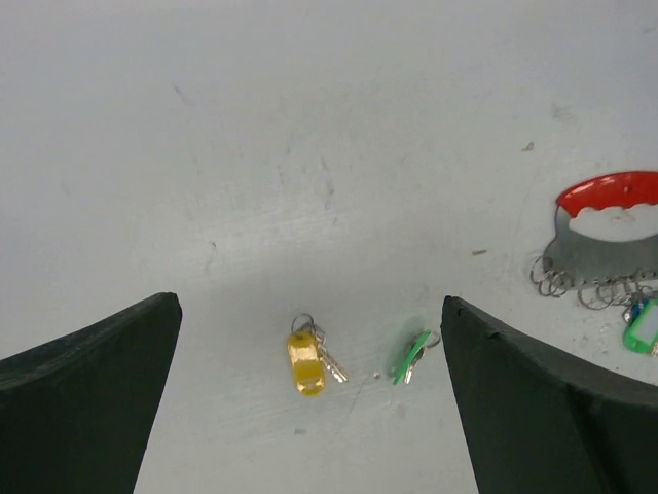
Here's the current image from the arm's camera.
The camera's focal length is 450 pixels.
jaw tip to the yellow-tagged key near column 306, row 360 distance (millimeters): 192
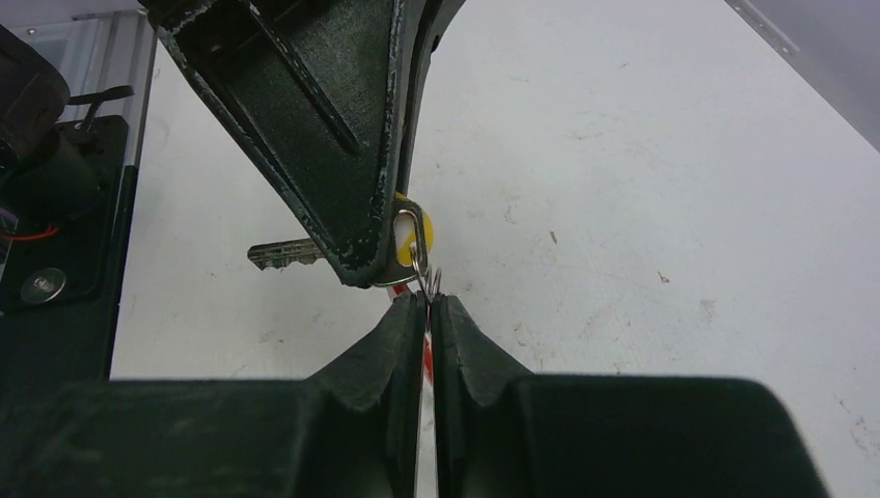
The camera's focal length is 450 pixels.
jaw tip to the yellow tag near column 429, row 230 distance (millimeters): 29
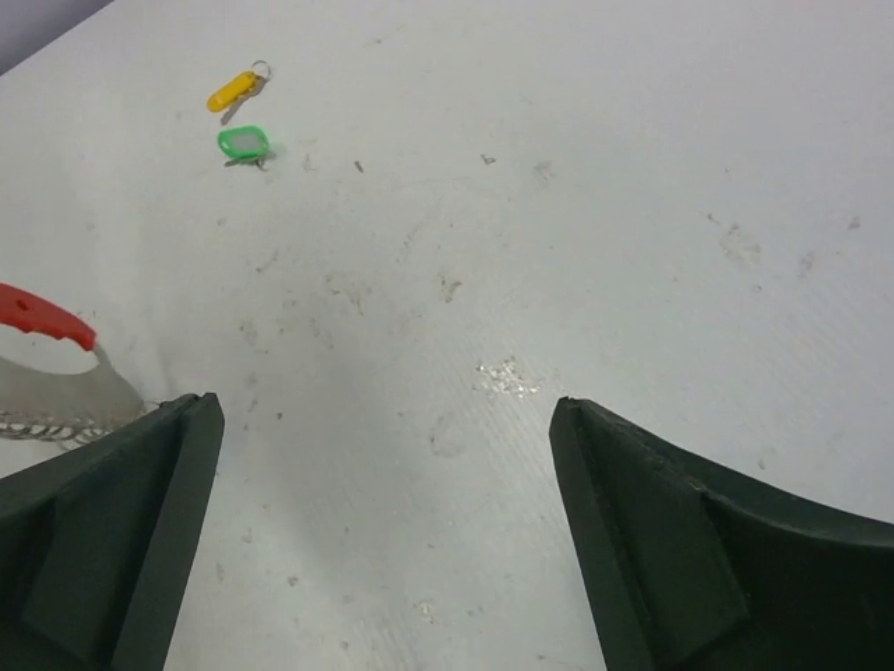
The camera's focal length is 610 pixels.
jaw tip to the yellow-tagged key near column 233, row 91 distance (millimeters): 431
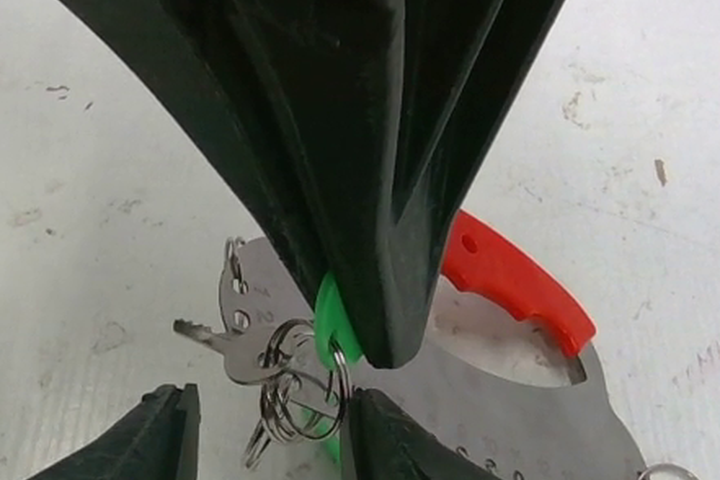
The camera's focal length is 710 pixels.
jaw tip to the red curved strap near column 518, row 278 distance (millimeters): 126
